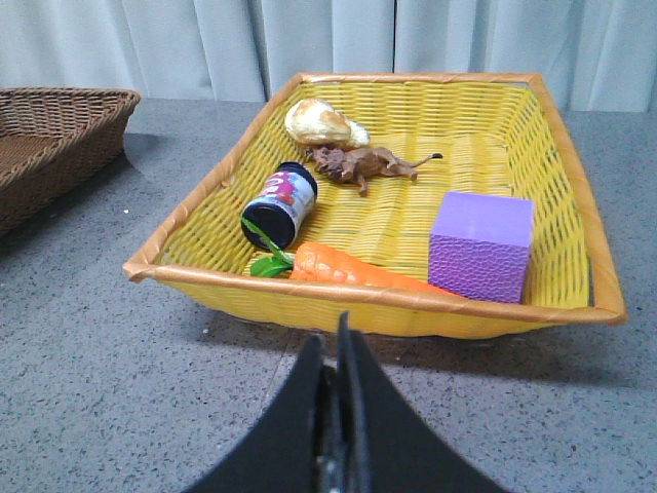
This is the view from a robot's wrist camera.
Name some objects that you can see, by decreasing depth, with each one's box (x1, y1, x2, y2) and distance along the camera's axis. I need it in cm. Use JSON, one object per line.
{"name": "brown wicker basket", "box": [0, 87, 141, 235], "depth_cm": 64.9}
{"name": "yellow tray", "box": [124, 74, 626, 339], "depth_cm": 57.7}
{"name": "cream and brown toy food", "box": [284, 98, 370, 149], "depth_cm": 49.8}
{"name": "dark blue can", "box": [242, 161, 318, 250], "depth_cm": 41.7}
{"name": "orange carrot", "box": [289, 241, 459, 296], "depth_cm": 34.5}
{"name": "purple cube", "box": [428, 192, 533, 303], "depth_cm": 31.7}

